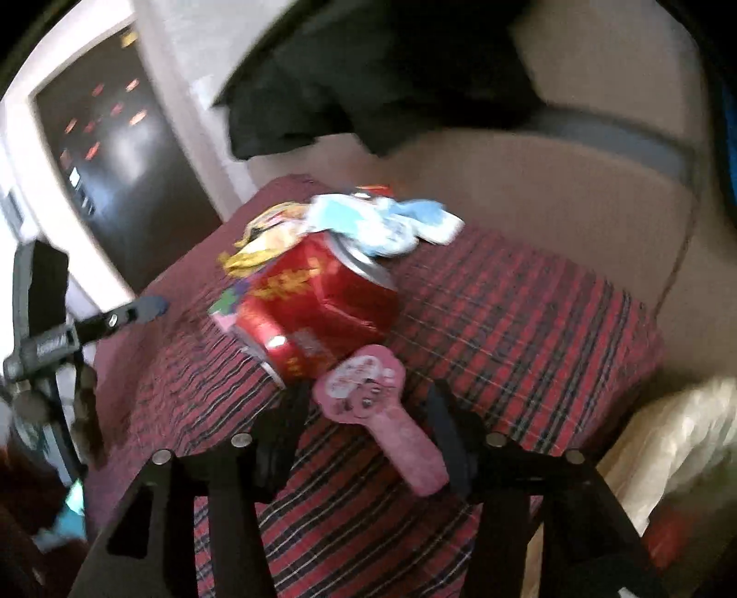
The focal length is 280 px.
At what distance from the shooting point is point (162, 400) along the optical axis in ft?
0.671

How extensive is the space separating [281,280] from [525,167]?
194 mm

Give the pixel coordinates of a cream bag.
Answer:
(681, 441)

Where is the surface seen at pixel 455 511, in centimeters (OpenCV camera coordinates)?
(4.1, 9.1, 10.1)

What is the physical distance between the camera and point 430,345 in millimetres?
172

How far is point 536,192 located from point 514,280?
75 mm

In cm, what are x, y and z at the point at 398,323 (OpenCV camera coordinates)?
(2.2, 0.8, 19.3)

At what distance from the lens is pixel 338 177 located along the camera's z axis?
390 mm

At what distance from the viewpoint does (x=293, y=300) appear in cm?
15.5

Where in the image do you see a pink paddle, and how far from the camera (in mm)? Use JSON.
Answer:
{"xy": [372, 405], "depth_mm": 136}

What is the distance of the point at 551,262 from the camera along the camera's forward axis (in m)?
0.181

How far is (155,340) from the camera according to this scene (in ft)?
0.924

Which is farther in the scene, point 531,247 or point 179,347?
point 179,347

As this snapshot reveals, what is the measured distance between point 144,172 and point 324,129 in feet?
6.768

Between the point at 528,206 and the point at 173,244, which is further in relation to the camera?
the point at 173,244

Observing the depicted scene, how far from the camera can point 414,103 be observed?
156 mm

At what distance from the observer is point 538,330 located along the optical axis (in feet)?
0.498

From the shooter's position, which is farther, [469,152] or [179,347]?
[179,347]

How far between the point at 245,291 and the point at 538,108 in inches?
10.44

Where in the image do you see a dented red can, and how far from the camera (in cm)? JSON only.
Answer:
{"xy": [318, 307], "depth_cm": 15.9}
